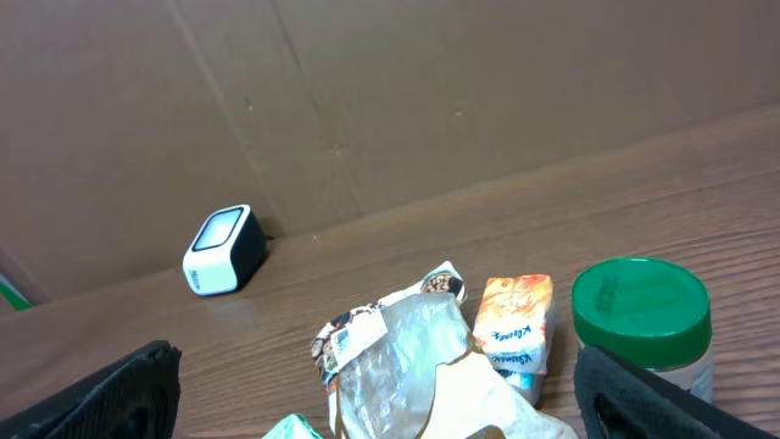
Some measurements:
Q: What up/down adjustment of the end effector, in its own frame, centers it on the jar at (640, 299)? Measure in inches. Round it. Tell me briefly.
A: Go 2 inches down.
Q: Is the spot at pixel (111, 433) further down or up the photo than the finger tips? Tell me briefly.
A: The spot at pixel (111, 433) is further down in the photo.
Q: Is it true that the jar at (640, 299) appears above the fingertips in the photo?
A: Yes.
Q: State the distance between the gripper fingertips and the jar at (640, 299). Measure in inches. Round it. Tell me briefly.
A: About 7 inches.
